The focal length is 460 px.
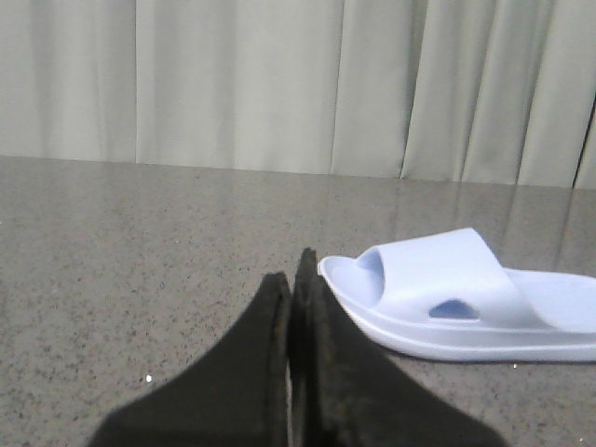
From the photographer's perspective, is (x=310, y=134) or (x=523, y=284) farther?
(x=310, y=134)

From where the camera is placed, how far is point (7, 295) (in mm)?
339

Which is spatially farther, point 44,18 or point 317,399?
point 44,18

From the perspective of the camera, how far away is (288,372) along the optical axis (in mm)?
101

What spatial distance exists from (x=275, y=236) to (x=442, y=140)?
1.248ft

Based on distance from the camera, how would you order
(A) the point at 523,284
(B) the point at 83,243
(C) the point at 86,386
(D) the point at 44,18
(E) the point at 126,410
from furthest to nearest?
(D) the point at 44,18, (B) the point at 83,243, (A) the point at 523,284, (C) the point at 86,386, (E) the point at 126,410

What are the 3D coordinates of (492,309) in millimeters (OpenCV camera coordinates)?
(123, 68, 292)

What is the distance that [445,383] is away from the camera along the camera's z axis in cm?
27.7

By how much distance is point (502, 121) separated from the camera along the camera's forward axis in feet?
2.410

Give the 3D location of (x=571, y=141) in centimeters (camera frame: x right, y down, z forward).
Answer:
(43.7, -9.9, 73.9)

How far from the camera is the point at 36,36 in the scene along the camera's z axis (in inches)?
26.56

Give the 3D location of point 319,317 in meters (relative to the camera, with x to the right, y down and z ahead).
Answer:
(0.004, 0.024, 0.098)

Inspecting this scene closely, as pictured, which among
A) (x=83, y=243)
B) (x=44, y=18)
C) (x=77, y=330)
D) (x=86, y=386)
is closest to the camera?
(x=86, y=386)

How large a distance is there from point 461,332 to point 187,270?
225 mm

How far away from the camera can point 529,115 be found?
2.438ft

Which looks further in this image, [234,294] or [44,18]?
[44,18]

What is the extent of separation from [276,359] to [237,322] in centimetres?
1.5

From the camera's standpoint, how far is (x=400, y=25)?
2.227 feet

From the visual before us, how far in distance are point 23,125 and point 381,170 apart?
0.570m

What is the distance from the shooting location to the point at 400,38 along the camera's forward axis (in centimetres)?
68.4

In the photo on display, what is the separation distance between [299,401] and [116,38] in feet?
2.278

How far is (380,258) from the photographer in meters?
0.359

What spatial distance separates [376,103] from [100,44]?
42.3cm
